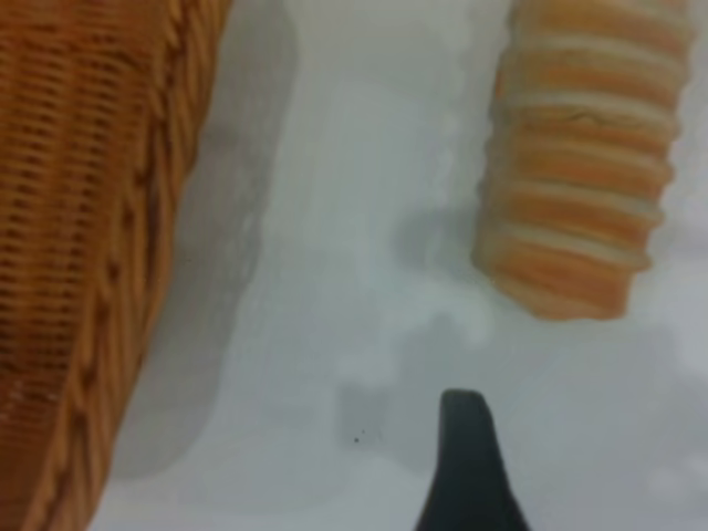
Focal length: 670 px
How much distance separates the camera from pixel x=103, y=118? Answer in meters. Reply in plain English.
Estimated at 0.255 m.
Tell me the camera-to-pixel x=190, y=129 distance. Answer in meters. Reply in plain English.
The depth is 0.181 m.
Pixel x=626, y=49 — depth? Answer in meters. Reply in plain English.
I'd estimate 0.222 m.
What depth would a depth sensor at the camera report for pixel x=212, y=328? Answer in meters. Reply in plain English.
0.264 m from the camera.
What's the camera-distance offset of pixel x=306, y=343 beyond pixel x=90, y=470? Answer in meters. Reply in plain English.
Close to 0.093 m.
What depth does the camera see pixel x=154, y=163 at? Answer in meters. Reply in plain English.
Roughly 0.173 m.
